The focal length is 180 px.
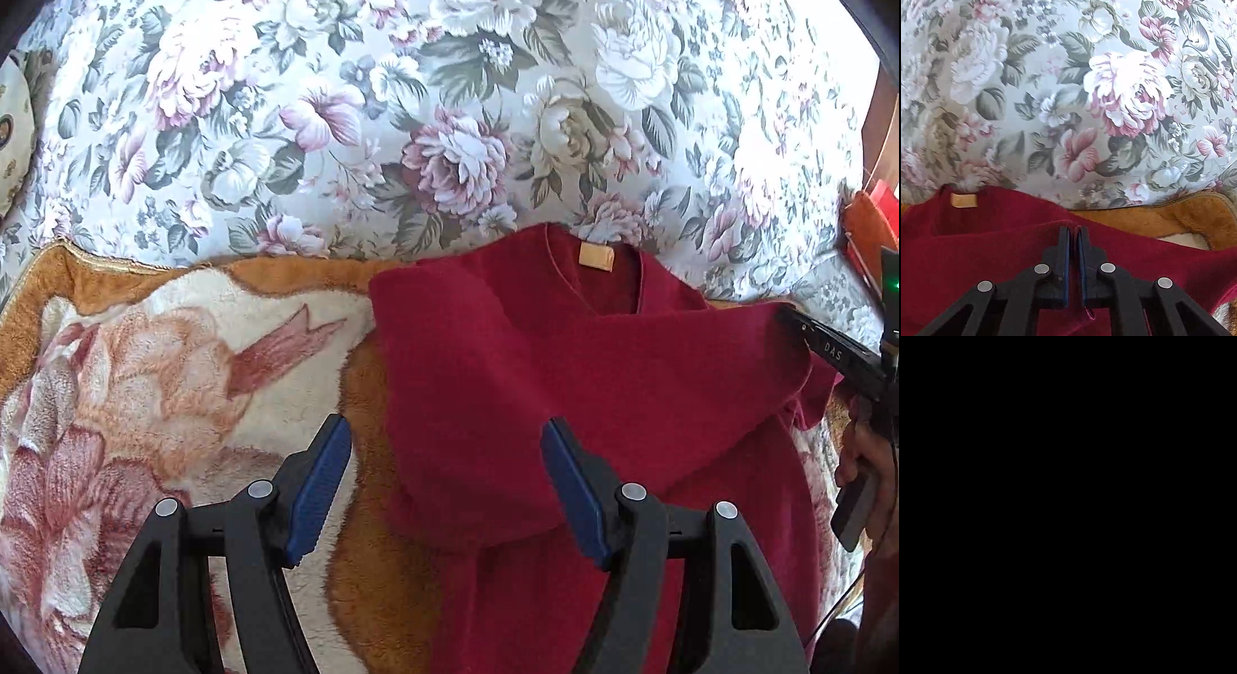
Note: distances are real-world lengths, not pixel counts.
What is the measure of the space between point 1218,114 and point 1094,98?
18.7cm

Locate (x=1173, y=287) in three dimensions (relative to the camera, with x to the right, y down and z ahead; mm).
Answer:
(44, 49, 55)

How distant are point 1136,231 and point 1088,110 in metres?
0.17

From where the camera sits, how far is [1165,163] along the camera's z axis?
220 millimetres

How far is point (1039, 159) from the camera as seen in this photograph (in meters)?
0.23

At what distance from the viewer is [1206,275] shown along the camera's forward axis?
118mm

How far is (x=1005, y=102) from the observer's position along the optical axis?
221mm

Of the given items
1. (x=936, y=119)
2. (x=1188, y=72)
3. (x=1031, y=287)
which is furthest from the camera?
(x=936, y=119)

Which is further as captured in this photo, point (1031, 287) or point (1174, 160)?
point (1174, 160)

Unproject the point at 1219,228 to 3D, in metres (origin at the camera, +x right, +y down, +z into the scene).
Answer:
(0.194, 0.072, 0.167)

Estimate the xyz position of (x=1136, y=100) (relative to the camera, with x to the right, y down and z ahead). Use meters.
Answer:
(0.085, -0.088, 0.211)

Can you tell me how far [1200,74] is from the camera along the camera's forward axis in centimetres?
18.8

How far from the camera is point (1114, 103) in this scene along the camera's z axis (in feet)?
0.70

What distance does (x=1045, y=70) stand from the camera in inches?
8.41

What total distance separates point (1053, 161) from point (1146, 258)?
16.0 centimetres

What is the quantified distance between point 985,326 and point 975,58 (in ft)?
0.98

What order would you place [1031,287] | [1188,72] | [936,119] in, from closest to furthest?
[1031,287]
[1188,72]
[936,119]

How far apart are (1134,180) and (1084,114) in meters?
0.11

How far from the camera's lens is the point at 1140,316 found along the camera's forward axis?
0.141 feet

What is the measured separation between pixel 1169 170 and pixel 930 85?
1.290 ft

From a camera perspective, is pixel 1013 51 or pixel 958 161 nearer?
pixel 1013 51

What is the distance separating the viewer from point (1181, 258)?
152mm

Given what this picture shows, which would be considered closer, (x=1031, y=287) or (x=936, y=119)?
(x=1031, y=287)
